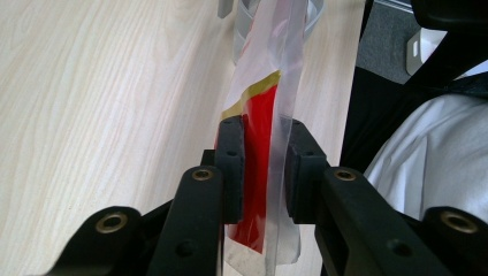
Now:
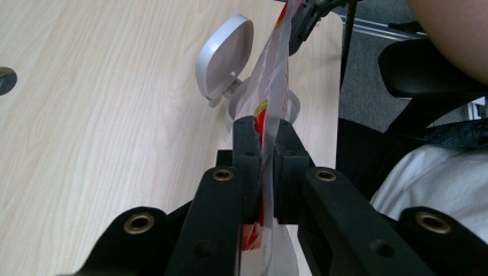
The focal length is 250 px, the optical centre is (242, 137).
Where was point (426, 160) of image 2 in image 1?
[446, 108]
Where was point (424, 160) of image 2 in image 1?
[443, 108]
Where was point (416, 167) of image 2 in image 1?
[434, 114]
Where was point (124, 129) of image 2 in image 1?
[122, 33]
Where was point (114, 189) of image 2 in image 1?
[105, 93]
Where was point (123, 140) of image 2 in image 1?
[119, 45]
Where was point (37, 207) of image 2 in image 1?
[18, 102]
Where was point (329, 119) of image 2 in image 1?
[348, 50]
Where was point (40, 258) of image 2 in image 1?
[19, 154]
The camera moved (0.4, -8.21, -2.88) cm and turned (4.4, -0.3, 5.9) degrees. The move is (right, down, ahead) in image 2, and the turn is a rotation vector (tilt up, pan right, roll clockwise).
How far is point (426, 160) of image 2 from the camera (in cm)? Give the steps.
Match in image 1: (446, 108)
Lens distortion: small
Without the rotation = (446, 108) rotated by (-4.4, 0.3, -5.9) degrees = (443, 106)
Disparity in y = 106 - 160 = -54 px
Pixels from centre = 106 - 137 = -31 px
Depth = (focal length × move down - pixels from centre × move ahead) / disparity = (250 × (-8.21) - (-31) × (-2.88)) / (-54) = (-2052.5 - 89.28) / (-54) = -2141.78 / (-54) = 39.7 cm
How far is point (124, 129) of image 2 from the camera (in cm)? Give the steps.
Match in image 1: (122, 33)
Lens distortion: small
Without the rotation = (122, 33) rotated by (-4.4, 0.3, -5.9) degrees = (118, 67)
Disparity in y = 67 - 129 = -62 px
Pixels from centre = 67 - 137 = -70 px
Depth = (focal length × move down - pixels from centre × move ahead) / disparity = (250 × (-8.21) - (-70) × (-2.88)) / (-62) = (-2052.5 - 201.6) / (-62) = -2254.1 / (-62) = 36.4 cm
